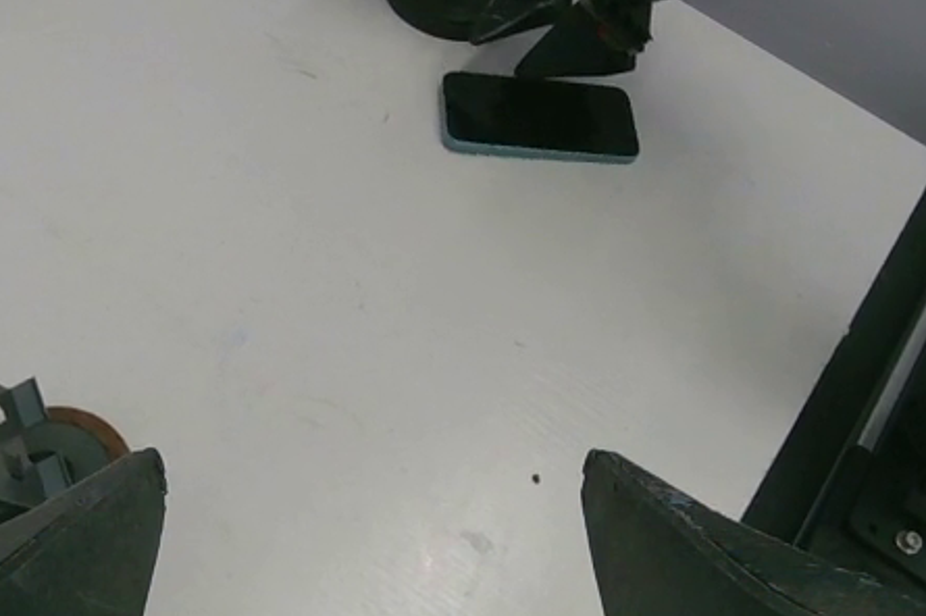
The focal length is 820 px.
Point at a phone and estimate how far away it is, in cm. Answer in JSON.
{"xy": [508, 117], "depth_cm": 59.1}
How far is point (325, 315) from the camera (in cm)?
50.8
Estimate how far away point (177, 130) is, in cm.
55.9
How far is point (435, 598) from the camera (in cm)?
43.9
